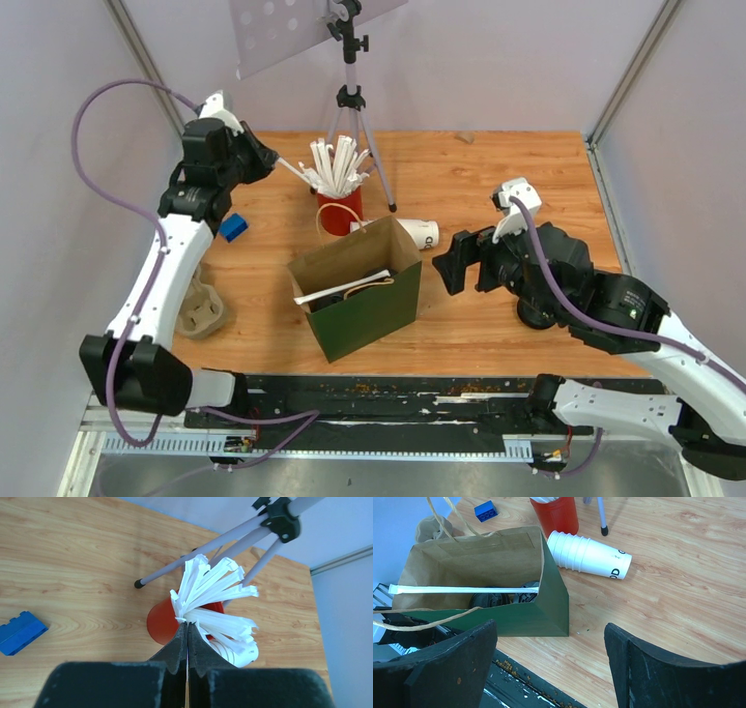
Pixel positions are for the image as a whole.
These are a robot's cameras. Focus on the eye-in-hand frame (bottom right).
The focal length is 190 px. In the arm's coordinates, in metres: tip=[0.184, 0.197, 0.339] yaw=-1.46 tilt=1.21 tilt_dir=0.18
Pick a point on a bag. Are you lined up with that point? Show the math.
Bag: pixel (518, 623)
Going straight down, the gripper lands at: (582, 651)
Offset right in the picture ≈ -0.097 m
Offset up in the picture ≈ 0.040 m
Picture right, in the arm's axes = (cos(yaw), sin(yaw)) = (cos(-1.46), sin(-1.46)) = (0.111, -0.994)
Picture up, in the arm's axes = (-sin(yaw), cos(yaw)) = (0.994, 0.111)
Move = offset right × picture right + offset up × picture up = -0.097 × (0.111, -0.994) + 0.040 × (0.994, 0.111) = (0.029, 0.101) m
Goal = tip + move = (0.184, 0.197) + (0.029, 0.101) = (0.213, 0.298) m
Length of the move = √(0.029² + 0.101²) = 0.105 m
Lined up (within 0.02 m)? 0.105 ≥ 0.02, so no
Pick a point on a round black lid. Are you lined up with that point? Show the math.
Round black lid: pixel (488, 599)
Going straight down, the gripper lands at: (582, 651)
Offset right in the picture ≈ -0.182 m
Offset up in the picture ≈ 0.101 m
Picture right, in the arm's axes = (cos(yaw), sin(yaw)) = (cos(-1.46), sin(-1.46)) = (0.111, -0.994)
Picture up, in the arm's axes = (-sin(yaw), cos(yaw)) = (0.994, 0.111)
Move = offset right × picture right + offset up × picture up = -0.182 × (0.111, -0.994) + 0.101 × (0.994, 0.111) = (0.080, 0.192) m
Goal = tip + move = (0.184, 0.197) + (0.080, 0.192) = (0.264, 0.389) m
Length of the move = √(0.080² + 0.192²) = 0.208 m
Lined up (within 0.02 m)? 0.208 ≥ 0.02, so no
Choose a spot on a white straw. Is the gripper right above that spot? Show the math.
White straw: pixel (461, 590)
Going straight down, the gripper lands at: (582, 651)
Offset right in the picture ≈ -0.177 m
Offset up in the picture ≈ 0.086 m
Picture right, in the arm's axes = (cos(yaw), sin(yaw)) = (cos(-1.46), sin(-1.46)) = (0.111, -0.994)
Picture up, in the arm's axes = (-sin(yaw), cos(yaw)) = (0.994, 0.111)
Move = offset right × picture right + offset up × picture up = -0.177 × (0.111, -0.994) + 0.086 × (0.994, 0.111) = (0.066, 0.185) m
Goal = tip + move = (0.184, 0.197) + (0.066, 0.185) = (0.250, 0.382) m
Length of the move = √(0.066² + 0.185²) = 0.196 m
Lined up (within 0.02 m)? 0.196 ≥ 0.02, so no
